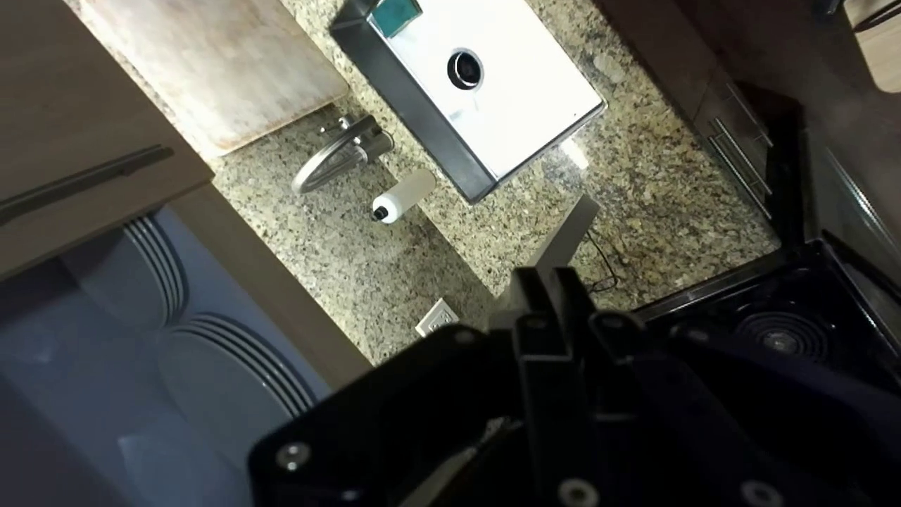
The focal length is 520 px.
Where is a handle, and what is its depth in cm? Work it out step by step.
Pixel: (714, 141)
Edge pixels: (710, 136), (769, 220)
Size in the image = sqrt((769 - 710)^2 + (220 - 136)^2) = 103 px
True size: about 18.9 cm
Depth = focal length * true size / size in the image = 520 * 18.9 / 103 = 95.4 cm
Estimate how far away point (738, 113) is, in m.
1.25
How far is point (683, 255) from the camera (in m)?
1.03
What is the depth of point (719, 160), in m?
0.92
